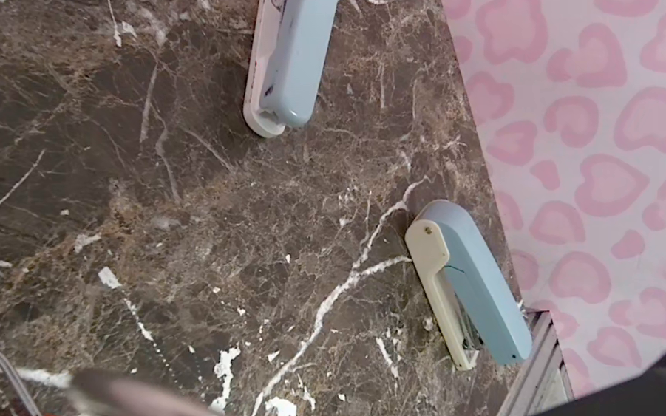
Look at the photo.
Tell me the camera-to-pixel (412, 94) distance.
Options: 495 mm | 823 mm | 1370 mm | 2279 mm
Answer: 495 mm
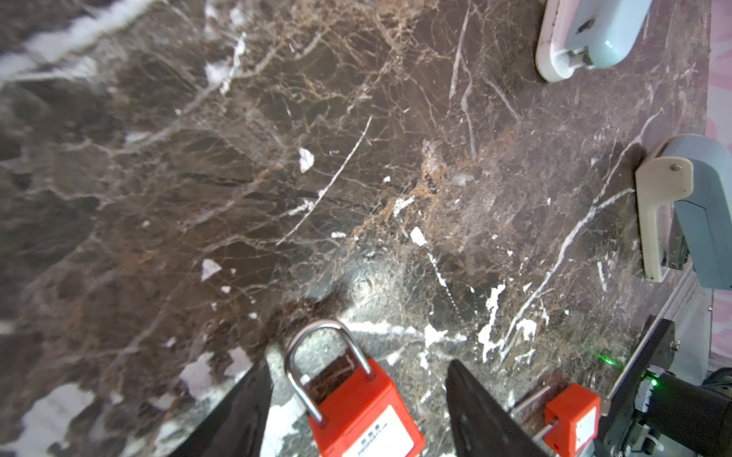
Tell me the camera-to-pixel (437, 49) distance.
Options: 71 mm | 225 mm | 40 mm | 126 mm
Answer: 126 mm
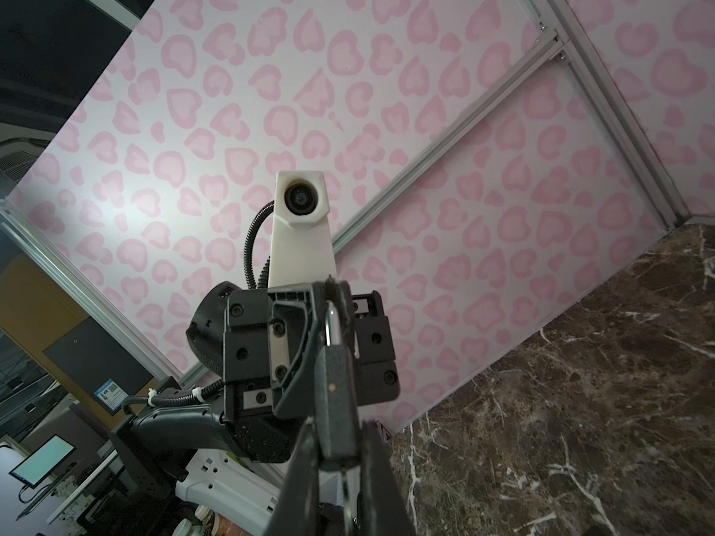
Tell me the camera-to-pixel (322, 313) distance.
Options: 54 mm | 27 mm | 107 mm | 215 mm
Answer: 107 mm
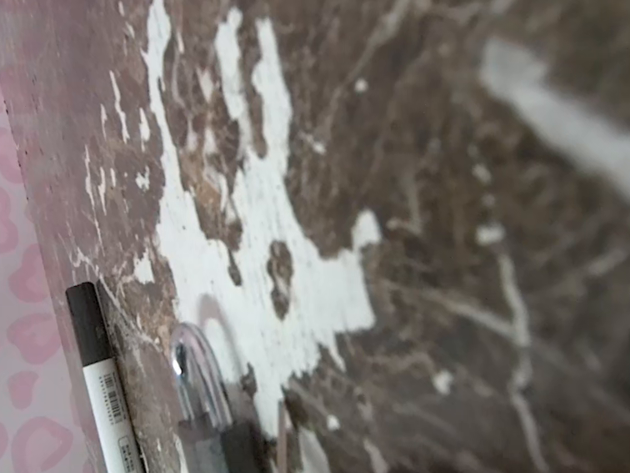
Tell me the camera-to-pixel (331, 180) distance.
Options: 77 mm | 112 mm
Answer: 77 mm
